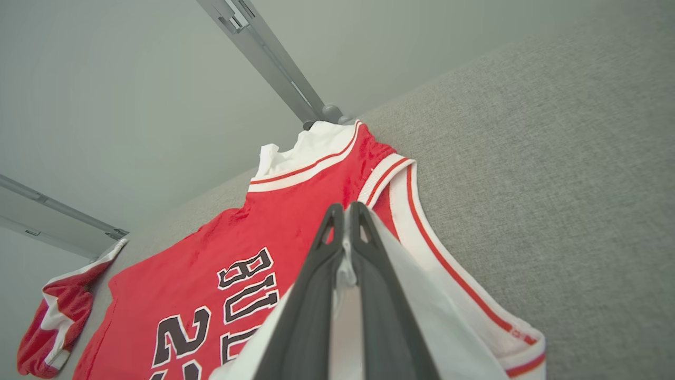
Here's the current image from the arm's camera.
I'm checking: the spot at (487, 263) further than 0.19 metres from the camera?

No

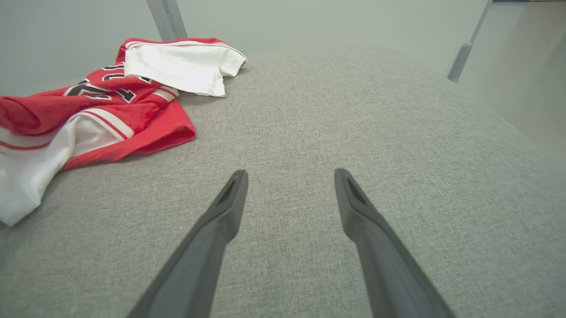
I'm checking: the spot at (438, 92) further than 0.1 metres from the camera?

Yes

